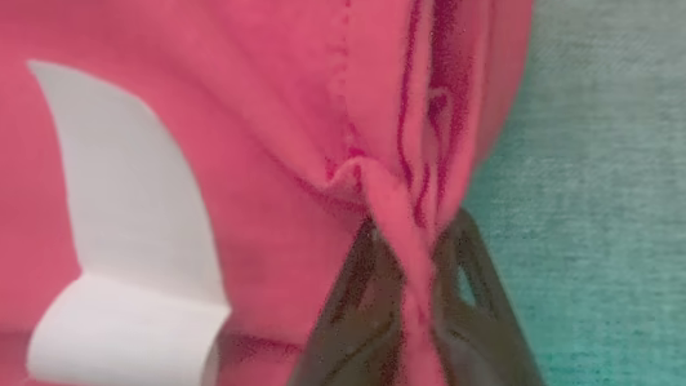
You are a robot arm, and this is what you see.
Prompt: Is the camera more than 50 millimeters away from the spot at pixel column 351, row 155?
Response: Yes

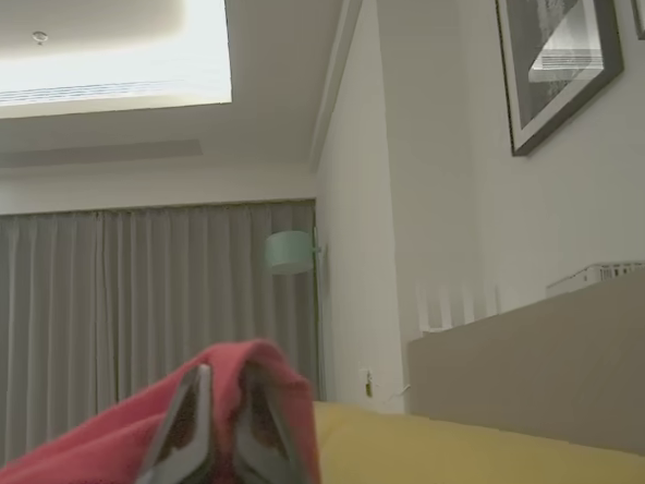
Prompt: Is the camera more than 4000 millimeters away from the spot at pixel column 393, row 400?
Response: No

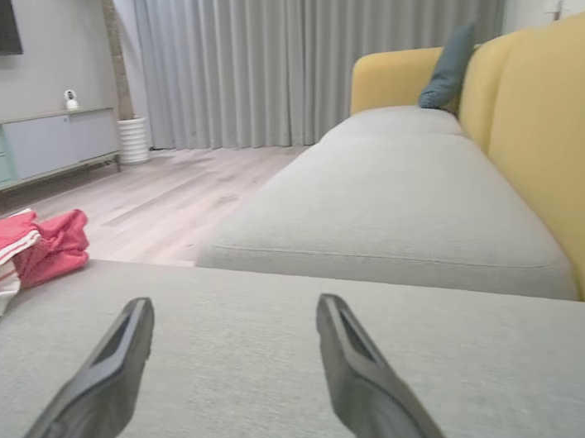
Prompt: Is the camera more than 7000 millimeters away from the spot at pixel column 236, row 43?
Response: No

